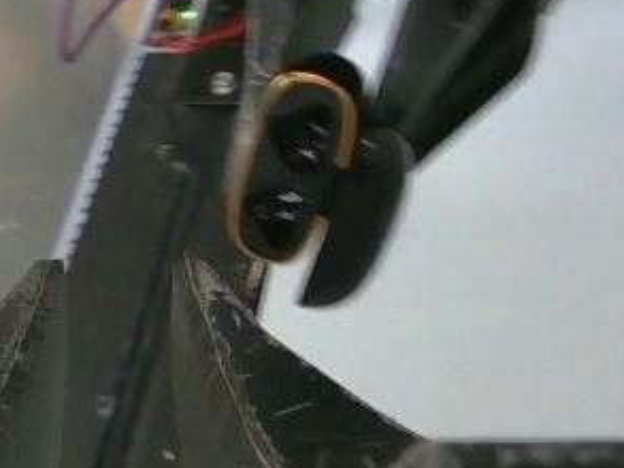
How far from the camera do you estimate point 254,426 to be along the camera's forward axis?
8.3 centimetres

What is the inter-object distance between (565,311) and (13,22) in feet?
1.436

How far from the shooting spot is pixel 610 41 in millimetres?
535

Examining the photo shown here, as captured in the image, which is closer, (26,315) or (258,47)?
(26,315)

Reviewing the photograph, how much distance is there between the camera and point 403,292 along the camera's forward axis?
0.483 metres

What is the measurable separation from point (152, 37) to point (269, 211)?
41.1 centimetres

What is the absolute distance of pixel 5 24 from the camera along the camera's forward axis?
2.159 feet

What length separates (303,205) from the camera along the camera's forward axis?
22.8 centimetres

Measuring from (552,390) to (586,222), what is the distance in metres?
0.089

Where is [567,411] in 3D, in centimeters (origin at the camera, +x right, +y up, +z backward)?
(10.8, -7.7, -43.9)

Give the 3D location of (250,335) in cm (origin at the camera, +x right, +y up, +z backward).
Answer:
(-0.8, -1.2, -11.1)

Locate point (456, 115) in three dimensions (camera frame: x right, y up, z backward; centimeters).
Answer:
(3.4, 2.9, -23.3)

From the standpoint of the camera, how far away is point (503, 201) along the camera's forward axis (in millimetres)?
499

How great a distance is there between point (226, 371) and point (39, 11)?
0.620 metres

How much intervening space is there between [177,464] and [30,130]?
0.260 metres

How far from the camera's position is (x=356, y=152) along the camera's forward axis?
215 millimetres

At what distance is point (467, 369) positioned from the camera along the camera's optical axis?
45.8 cm

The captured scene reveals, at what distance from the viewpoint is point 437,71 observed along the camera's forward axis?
0.706 feet

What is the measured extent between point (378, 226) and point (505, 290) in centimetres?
27.2
